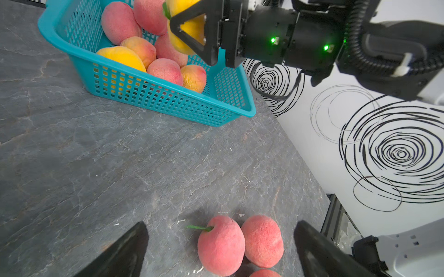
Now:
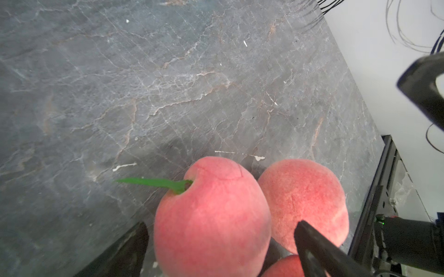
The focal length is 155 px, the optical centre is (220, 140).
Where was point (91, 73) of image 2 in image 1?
[168, 179]
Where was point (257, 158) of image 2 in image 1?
[240, 215]
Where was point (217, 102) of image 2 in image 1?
[218, 185]
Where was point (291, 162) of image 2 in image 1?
[255, 216]
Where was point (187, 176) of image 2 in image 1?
[209, 224]
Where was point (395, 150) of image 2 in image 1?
[340, 205]
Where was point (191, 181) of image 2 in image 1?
[213, 226]
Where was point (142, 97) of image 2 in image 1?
[186, 187]
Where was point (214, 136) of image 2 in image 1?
[217, 203]
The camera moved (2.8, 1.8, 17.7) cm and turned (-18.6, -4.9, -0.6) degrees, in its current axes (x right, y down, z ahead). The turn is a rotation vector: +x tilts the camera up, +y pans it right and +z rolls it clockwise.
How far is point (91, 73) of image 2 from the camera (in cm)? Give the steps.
Match in image 1: (168, 179)
Lens distortion: small, but non-square pixels can throw off triangulation
Depth ~ 11.9 cm
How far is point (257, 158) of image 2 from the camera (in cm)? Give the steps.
Match in image 1: (240, 215)
Lens distortion: small
Without the rotation = (240, 215) rotated by (18.6, 4.9, 0.6) degrees = (251, 160)
Disparity in x = 251 - 257 = -6 px, too small to triangulate
Depth ~ 18.3 cm
